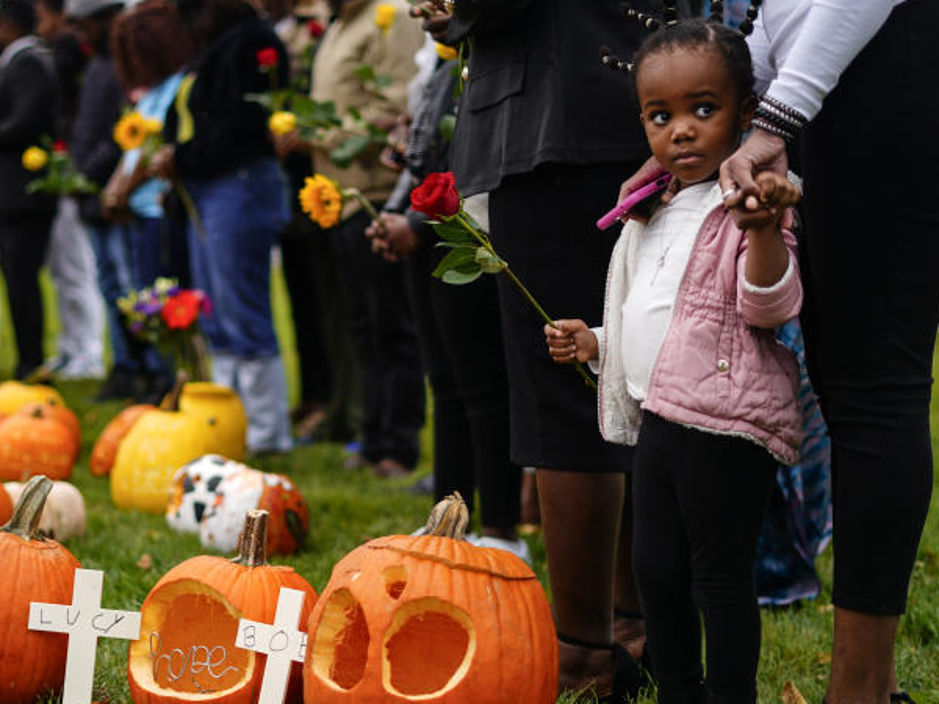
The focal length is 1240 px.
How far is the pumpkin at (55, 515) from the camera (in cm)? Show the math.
Edges: (12, 504), (85, 504)
True span ≈ 26.8 cm
Span in pixels = 85 - 12 = 73 px
Distance from the camera = focal length · true span / span in pixels = 1240 · 26.8 / 73 = 455.2 cm
